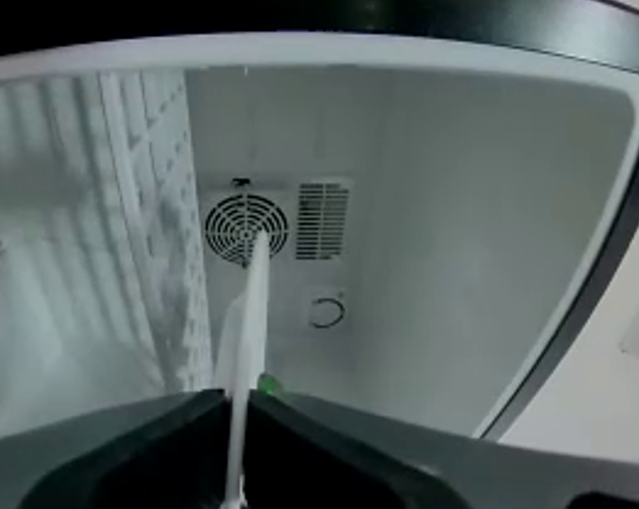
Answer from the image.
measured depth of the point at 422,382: 29.2 cm.
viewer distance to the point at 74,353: 39.4 cm.
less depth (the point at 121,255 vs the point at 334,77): The point at 334,77.
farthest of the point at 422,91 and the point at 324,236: The point at 324,236.
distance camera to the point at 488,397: 21.5 cm.
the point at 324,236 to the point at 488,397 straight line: 21.1 cm.
